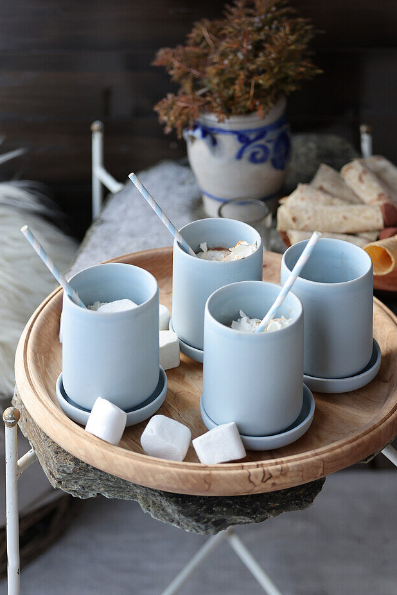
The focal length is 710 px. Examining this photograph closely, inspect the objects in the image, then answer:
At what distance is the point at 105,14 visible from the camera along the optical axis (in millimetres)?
1597

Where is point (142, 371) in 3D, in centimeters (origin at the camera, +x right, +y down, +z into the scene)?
(-6, 7, 71)

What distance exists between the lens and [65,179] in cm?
180

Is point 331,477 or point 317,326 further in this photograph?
point 331,477

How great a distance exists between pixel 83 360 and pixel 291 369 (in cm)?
20

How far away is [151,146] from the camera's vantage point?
1759 millimetres

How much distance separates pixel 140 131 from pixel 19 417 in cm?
109

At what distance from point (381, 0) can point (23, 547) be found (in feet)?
4.47

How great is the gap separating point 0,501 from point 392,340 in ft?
2.53

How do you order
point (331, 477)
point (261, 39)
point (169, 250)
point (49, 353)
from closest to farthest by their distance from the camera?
point (49, 353)
point (169, 250)
point (261, 39)
point (331, 477)

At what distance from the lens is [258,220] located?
3.74 ft

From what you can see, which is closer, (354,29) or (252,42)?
(252,42)

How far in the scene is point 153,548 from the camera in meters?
1.42

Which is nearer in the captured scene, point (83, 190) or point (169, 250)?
point (169, 250)

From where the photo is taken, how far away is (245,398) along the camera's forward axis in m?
0.67

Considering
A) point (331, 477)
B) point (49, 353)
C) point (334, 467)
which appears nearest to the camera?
point (334, 467)

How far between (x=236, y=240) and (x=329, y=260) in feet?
0.39

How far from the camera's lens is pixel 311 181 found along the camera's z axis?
1.52 metres

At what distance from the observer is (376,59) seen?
5.30ft

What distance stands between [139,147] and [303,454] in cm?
124

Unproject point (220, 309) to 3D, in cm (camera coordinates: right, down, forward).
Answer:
(2, 1, 71)

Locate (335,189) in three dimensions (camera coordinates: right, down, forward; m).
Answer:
(0.25, -0.20, 1.32)

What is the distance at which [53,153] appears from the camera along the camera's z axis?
177 centimetres
